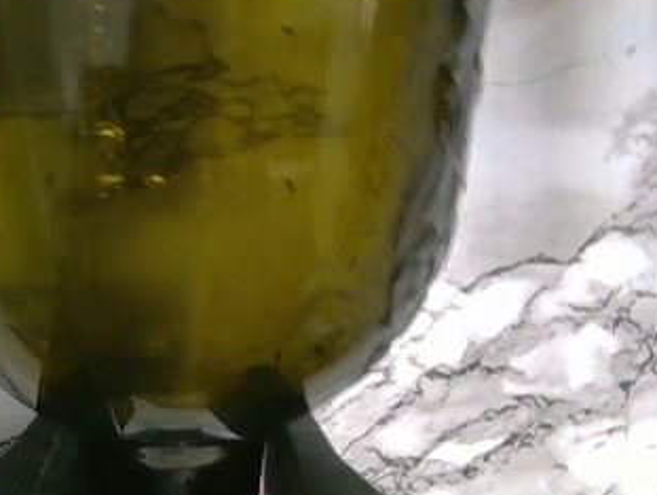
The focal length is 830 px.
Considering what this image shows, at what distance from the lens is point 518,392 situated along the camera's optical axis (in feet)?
0.710

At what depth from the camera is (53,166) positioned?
0.096 metres

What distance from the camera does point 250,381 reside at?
0.110 meters

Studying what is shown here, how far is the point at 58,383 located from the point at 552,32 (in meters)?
0.155

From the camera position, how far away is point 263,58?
0.096m

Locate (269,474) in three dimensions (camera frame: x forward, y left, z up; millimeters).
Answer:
(104, 8, -29)

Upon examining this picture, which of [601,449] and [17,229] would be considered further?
[601,449]

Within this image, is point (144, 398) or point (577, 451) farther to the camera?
point (577, 451)

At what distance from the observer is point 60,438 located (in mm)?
109

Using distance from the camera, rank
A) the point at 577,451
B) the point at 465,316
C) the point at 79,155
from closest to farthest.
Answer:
the point at 79,155 → the point at 465,316 → the point at 577,451

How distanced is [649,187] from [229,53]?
0.557ft

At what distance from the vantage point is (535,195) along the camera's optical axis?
0.215 metres

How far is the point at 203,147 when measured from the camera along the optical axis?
3.79 inches

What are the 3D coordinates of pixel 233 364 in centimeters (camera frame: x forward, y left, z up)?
(10.8, 1.3, -1.5)

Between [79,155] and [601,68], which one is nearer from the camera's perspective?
[79,155]

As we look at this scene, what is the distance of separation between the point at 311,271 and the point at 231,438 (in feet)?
0.096

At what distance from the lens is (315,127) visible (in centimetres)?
10.1

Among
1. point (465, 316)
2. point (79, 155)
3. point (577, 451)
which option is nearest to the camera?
point (79, 155)

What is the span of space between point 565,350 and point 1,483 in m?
0.165

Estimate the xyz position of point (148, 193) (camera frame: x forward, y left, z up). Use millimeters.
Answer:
(97, 21, 6)

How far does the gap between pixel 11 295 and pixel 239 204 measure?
1.27 inches

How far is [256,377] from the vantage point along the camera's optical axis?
0.362ft
